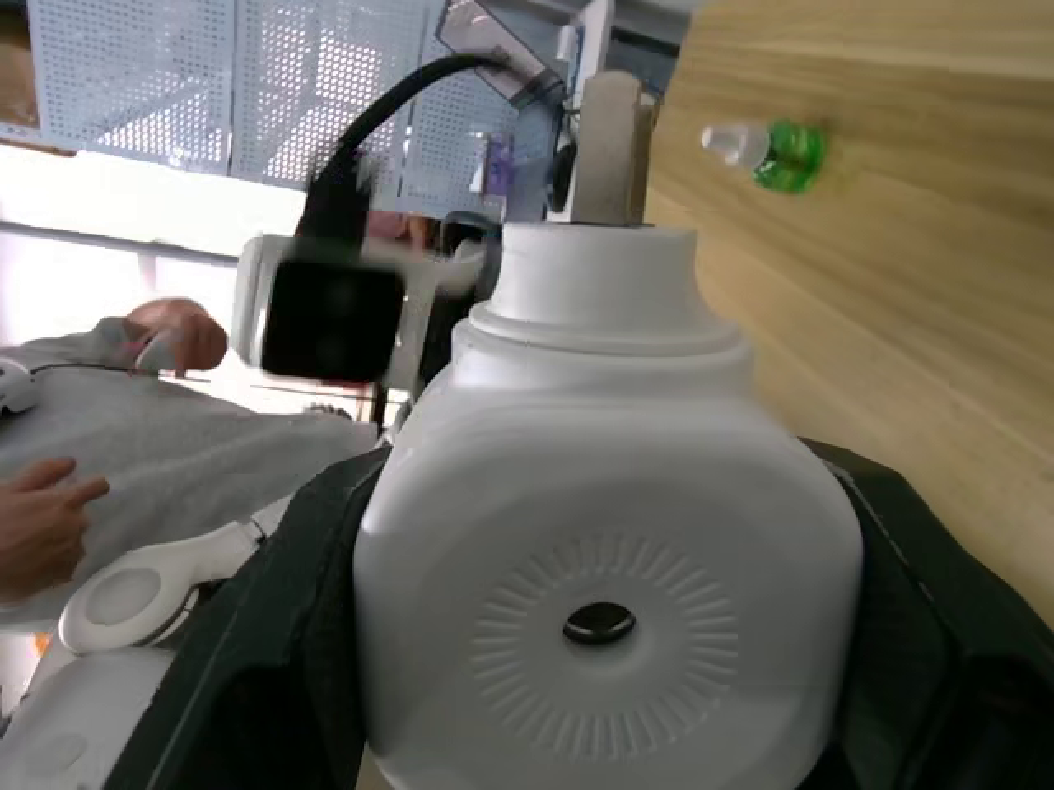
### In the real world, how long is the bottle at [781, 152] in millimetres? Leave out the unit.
68

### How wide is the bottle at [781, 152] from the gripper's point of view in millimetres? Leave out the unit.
37

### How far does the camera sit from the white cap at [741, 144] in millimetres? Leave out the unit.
409

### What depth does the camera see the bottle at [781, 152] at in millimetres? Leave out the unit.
418

